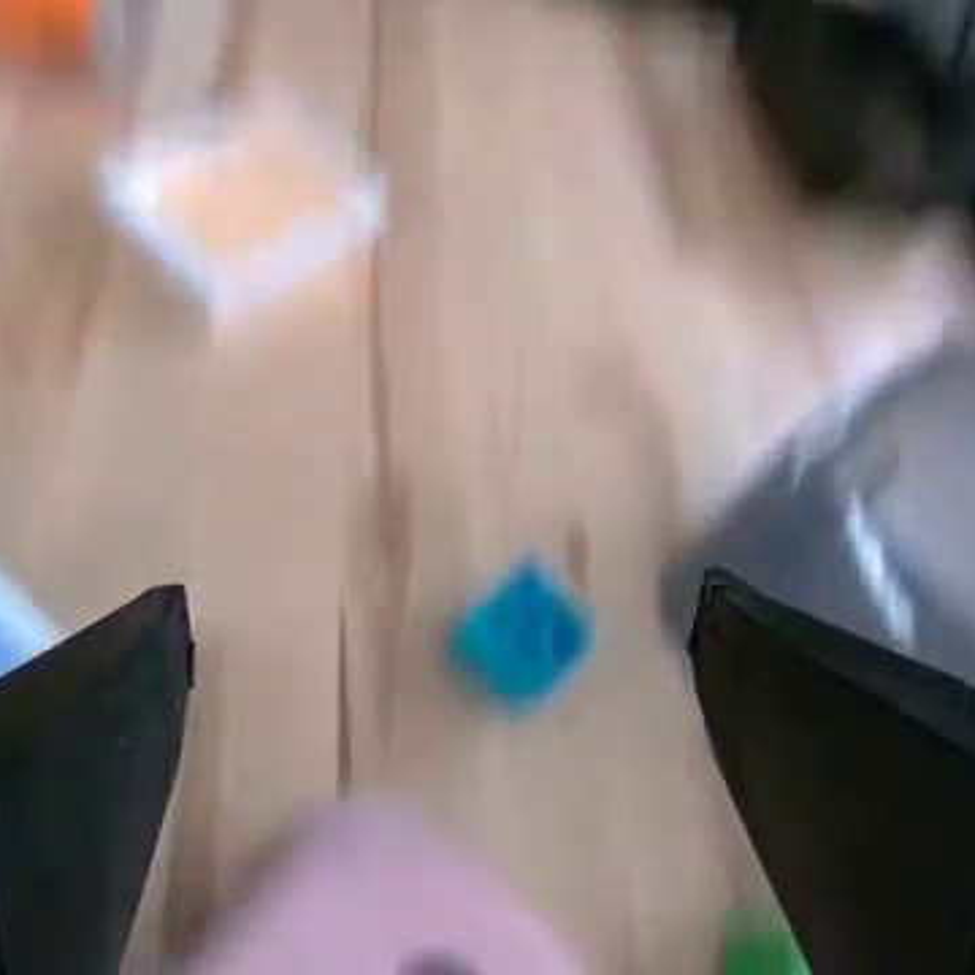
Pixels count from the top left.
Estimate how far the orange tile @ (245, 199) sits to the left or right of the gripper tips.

It comes to 5.8 centimetres to the left.

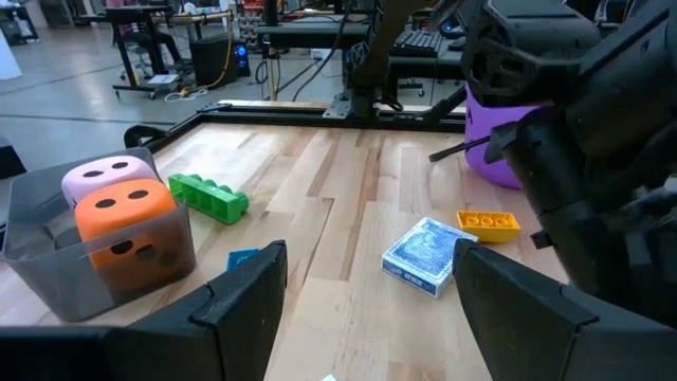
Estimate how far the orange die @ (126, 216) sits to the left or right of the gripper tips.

It comes to 20.1 centimetres to the left.

